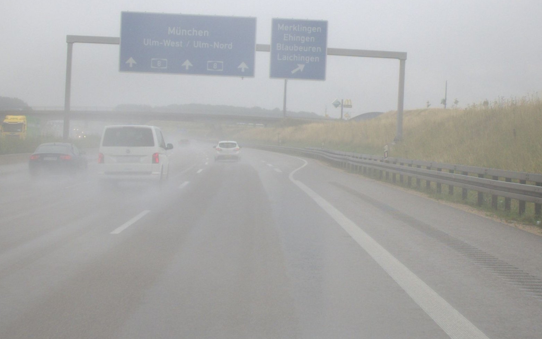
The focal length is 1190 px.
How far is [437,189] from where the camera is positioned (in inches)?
1436

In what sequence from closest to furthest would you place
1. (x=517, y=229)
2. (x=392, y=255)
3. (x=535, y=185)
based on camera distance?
(x=392, y=255) < (x=517, y=229) < (x=535, y=185)

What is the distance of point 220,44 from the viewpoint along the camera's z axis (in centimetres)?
7986

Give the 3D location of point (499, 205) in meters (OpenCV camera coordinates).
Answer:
(5.36, 0.83, 27.85)

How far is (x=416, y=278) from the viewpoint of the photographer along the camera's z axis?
13.4 metres

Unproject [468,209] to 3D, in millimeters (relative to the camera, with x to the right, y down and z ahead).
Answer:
(4467, 892, 26869)

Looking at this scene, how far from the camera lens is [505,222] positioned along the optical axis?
74.9 ft

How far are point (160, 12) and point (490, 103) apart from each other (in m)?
56.2

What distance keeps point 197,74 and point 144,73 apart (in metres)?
3.55

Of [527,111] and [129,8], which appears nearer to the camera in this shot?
[527,111]

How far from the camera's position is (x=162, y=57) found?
262 feet

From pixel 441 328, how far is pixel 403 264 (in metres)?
5.10

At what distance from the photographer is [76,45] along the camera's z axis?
3112 inches

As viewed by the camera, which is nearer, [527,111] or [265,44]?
[527,111]

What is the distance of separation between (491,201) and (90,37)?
55.0 meters

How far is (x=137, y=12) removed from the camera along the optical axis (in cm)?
7943

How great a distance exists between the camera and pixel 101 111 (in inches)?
3130

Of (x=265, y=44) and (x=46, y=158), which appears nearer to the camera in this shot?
(x=46, y=158)

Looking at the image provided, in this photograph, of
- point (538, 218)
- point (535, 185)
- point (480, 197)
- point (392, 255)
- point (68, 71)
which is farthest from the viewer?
point (68, 71)

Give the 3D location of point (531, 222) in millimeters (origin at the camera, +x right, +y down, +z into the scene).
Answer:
(4962, 998, 22643)

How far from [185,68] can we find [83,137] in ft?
26.9

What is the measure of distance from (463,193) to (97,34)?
5071 cm

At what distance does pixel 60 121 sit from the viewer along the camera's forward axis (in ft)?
260
